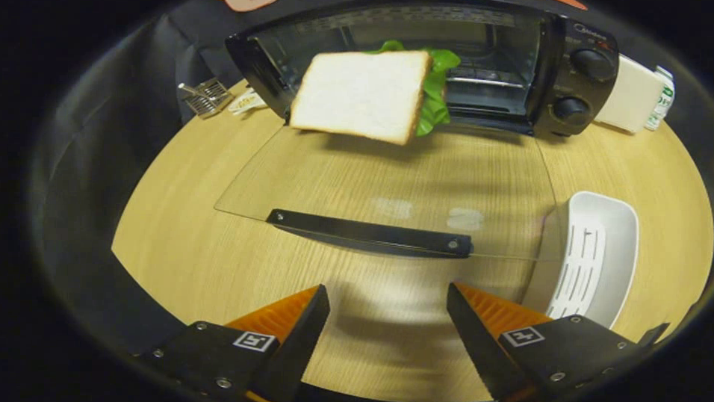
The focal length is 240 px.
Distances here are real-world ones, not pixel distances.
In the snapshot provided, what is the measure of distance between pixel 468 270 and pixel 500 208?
0.221 feet

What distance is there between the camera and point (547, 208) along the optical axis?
16.5cm

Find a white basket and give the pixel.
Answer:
(595,258)

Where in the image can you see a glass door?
(379,183)

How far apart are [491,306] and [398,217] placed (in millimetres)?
119

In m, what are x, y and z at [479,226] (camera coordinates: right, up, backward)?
(0.098, -0.024, -0.178)

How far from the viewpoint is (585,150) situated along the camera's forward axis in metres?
0.181

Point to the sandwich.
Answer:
(360, 95)

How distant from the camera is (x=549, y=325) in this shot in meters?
0.063

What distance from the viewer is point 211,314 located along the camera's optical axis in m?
0.201

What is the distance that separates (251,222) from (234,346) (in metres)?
0.195

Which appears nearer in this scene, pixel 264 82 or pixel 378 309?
pixel 378 309

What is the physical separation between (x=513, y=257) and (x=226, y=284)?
0.267 metres

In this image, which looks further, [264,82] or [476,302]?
[264,82]

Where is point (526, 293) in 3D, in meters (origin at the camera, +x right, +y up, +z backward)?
(0.124, -0.079, -0.137)

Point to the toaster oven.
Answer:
(498, 63)

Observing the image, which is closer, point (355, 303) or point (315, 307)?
point (315, 307)

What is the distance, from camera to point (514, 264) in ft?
0.499

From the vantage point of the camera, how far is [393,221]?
0.203 m

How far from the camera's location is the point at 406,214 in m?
0.204

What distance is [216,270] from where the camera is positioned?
0.746 feet
